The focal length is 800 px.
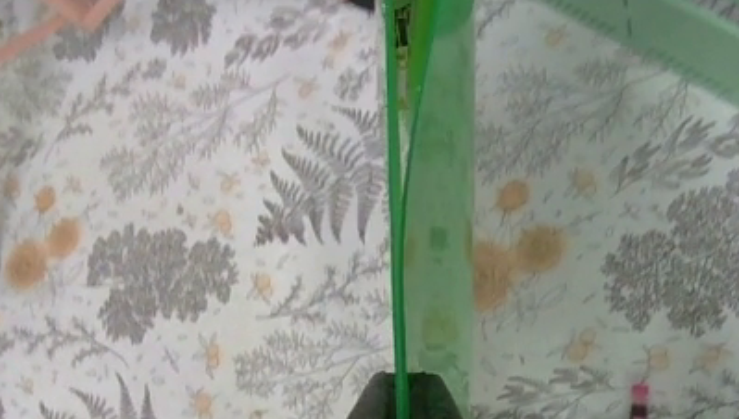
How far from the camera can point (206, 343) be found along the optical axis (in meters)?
0.566

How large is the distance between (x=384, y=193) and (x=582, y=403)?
0.189m

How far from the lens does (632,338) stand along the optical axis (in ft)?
1.517

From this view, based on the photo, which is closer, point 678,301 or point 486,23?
point 678,301

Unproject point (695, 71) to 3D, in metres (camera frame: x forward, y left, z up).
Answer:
(0.472, -0.192, 0.081)

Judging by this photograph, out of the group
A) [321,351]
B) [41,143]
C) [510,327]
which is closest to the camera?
[510,327]

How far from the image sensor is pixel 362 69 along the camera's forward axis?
575 mm

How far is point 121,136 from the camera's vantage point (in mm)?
639

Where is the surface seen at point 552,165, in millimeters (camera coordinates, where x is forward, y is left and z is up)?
(507, -116, 27)

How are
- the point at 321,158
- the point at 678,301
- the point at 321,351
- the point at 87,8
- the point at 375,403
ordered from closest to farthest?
the point at 375,403, the point at 678,301, the point at 321,351, the point at 321,158, the point at 87,8

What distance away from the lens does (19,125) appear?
680 millimetres

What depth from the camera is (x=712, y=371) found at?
17.39 inches

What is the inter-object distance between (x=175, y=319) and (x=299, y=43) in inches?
8.62

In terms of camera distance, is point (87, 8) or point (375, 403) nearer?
point (375, 403)

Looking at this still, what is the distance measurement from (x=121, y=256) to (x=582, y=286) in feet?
1.122

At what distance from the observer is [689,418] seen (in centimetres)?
44.0

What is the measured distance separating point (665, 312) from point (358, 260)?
0.200m

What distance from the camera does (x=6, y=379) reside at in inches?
24.58

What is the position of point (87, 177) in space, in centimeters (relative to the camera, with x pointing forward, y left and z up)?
(64.1, 21.9, 2.4)

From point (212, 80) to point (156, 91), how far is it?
49 millimetres

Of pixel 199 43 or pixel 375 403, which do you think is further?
pixel 199 43

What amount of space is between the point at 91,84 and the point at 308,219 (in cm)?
23.1

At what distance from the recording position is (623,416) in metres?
0.453
